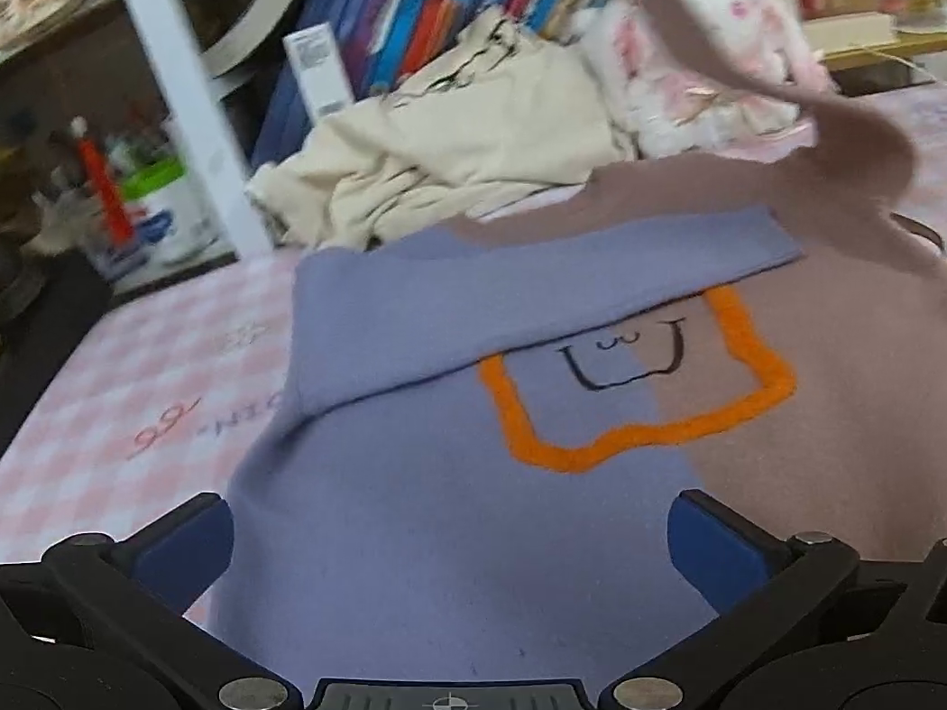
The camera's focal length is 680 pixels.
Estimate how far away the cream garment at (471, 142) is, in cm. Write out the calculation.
True span ≈ 28.2 cm
Edge pixels: (316, 245), (585, 67)
Span in the image = √((585 - 316)² + (245 - 67)²) = 323 px
Distance = focal length × true span / span in the image = 680 × 28.2 / 323 = 59.4 cm
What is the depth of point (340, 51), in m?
0.62
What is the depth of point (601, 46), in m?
0.53
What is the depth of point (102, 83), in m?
0.79
